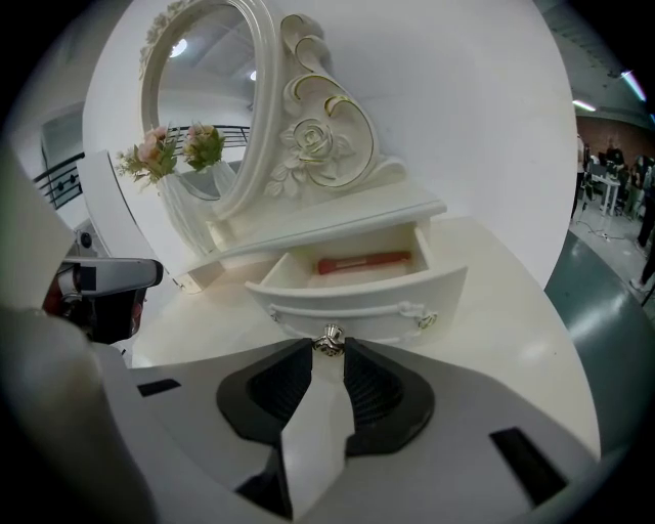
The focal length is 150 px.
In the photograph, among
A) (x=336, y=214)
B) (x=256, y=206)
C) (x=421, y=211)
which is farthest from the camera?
(x=256, y=206)

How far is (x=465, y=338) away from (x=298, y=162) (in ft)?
1.036

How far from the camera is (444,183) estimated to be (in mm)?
205

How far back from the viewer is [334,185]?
0.233m

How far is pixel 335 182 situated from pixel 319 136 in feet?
0.239

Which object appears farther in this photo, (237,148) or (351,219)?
(237,148)

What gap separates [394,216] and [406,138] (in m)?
0.176

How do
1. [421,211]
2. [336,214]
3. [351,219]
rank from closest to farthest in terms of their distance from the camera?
[421,211] < [351,219] < [336,214]

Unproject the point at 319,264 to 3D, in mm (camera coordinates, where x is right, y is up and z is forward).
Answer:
(-12, -3, 208)

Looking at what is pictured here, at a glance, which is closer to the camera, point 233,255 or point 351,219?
point 351,219

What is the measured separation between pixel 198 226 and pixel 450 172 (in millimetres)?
516

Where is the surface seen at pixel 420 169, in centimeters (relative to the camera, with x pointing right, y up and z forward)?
(14.7, 14.8, 20.4)

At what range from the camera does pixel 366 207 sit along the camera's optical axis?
0.157m

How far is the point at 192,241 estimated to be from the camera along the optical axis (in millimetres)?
286

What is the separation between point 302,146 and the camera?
7.63 inches

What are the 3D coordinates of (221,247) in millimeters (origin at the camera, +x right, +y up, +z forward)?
(-263, 37, 336)

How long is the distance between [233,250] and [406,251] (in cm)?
25.0

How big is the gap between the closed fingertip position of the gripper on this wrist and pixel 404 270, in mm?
118

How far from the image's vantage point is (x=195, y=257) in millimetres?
314

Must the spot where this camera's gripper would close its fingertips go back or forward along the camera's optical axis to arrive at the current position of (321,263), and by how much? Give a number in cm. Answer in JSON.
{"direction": "forward", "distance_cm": 10.0}

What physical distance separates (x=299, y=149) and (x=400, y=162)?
15.4cm

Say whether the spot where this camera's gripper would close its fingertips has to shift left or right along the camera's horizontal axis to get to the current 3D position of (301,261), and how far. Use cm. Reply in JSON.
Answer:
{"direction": "left", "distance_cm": 2.7}

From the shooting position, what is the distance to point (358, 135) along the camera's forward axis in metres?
0.179

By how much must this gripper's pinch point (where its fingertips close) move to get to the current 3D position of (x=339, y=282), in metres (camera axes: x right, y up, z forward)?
(0.020, 0.028, 0.079)

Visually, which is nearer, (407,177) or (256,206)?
(407,177)

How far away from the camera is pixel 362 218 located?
0.425 ft

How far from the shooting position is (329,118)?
0.174 metres
